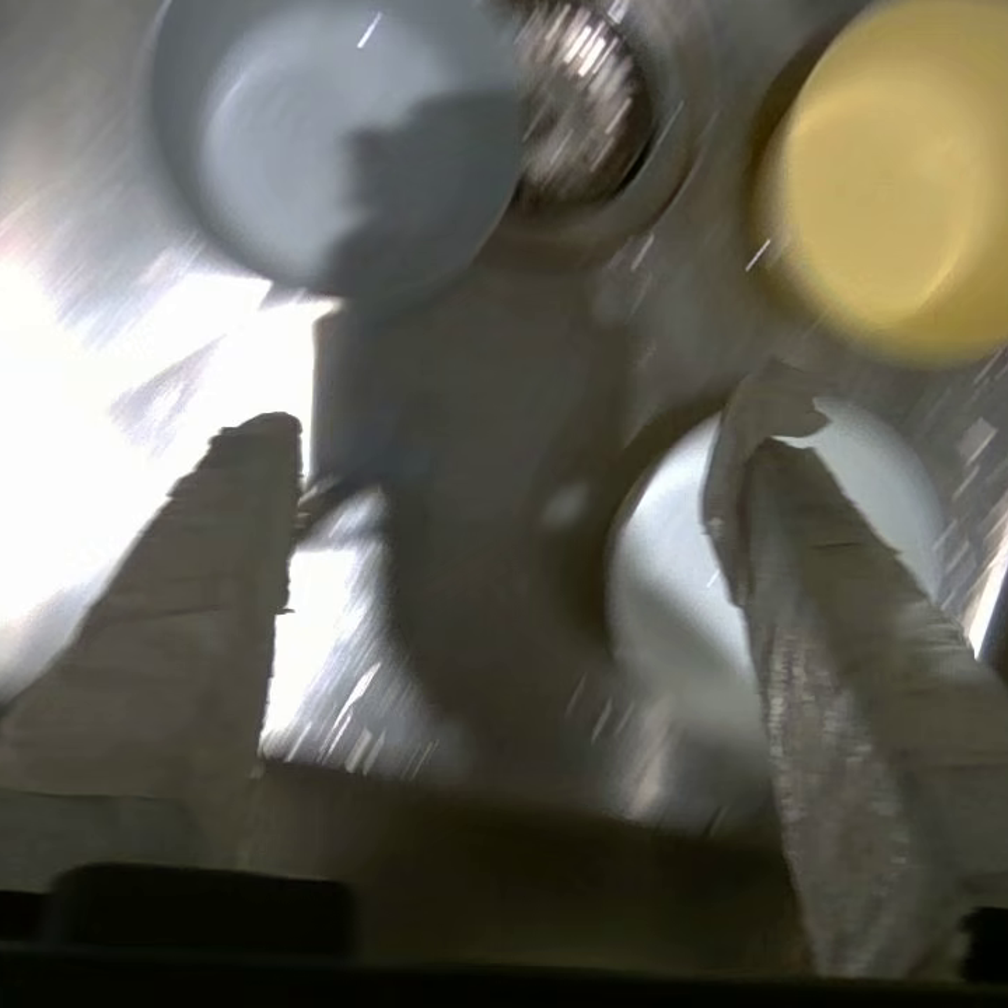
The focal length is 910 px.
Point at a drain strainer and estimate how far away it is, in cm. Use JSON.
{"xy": [587, 102], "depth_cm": 32.7}
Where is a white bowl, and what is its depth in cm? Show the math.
Position in the image: (332, 102)
Edge pixels: (161, 149), (520, 149)
Apparent span = 520 − 161 = 359 px
Physical span ≈ 11.8 cm
Distance = focal length × physical span ÷ apparent span = 910 × 11.8 ÷ 359 = 29.9 cm
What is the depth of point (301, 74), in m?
0.31
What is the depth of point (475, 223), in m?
0.31
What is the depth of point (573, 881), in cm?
34.1
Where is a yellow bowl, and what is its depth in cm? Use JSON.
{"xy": [948, 149], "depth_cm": 33.0}
